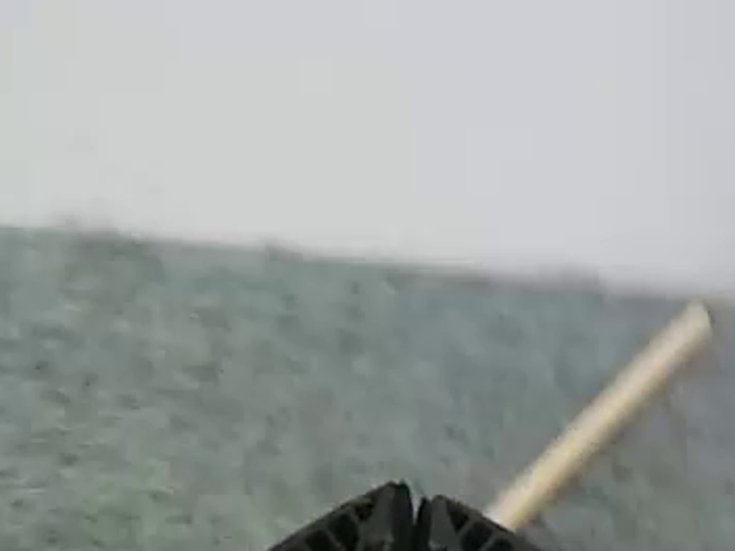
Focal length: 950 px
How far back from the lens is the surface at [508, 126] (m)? 0.224 metres
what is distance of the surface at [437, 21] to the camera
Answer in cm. 21.2 centimetres
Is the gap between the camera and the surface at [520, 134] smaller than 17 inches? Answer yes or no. Yes
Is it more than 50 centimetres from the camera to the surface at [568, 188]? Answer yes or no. No
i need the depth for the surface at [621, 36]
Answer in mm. 205 millimetres
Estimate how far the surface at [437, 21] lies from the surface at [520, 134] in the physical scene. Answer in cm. 3.3 centimetres
